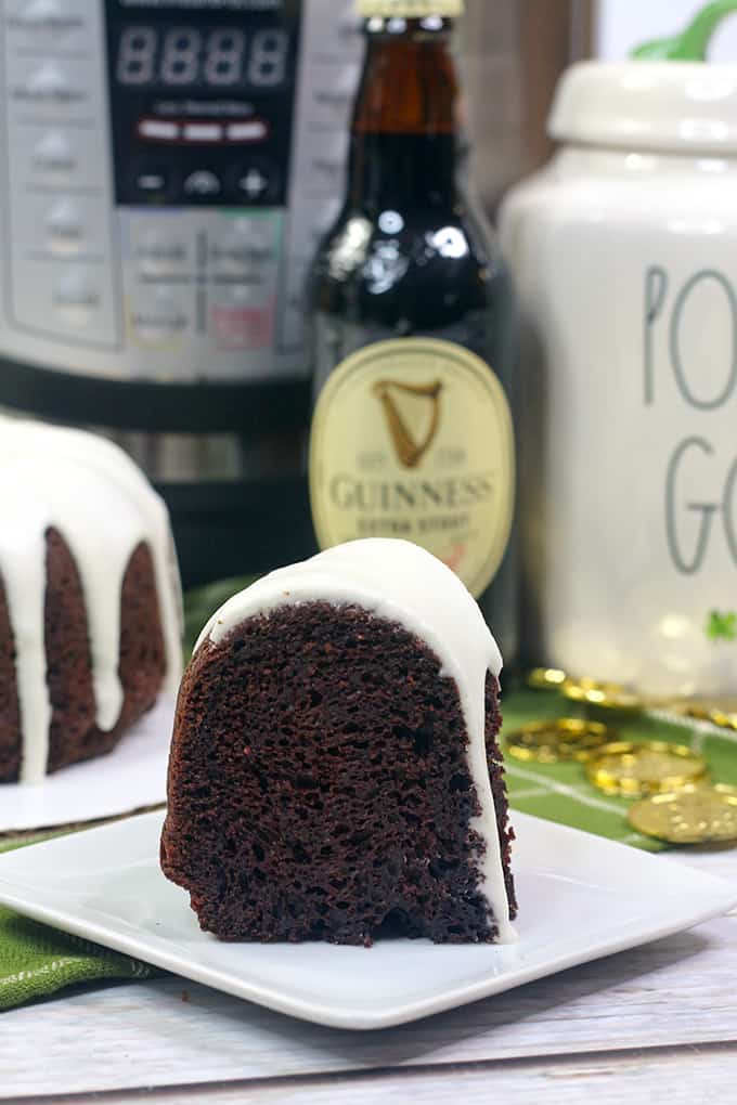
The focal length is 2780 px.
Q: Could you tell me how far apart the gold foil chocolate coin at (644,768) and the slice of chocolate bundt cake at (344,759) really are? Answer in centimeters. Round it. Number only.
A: 16
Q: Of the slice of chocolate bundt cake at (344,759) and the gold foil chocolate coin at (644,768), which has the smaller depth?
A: slice of chocolate bundt cake
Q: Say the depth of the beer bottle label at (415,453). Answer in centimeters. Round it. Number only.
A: 84
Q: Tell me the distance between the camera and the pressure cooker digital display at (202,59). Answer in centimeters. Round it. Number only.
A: 88
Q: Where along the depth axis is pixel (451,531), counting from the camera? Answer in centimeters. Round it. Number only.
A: 85
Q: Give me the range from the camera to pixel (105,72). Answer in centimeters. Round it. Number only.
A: 88
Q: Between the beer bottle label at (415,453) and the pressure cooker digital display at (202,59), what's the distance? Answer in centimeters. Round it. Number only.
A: 15
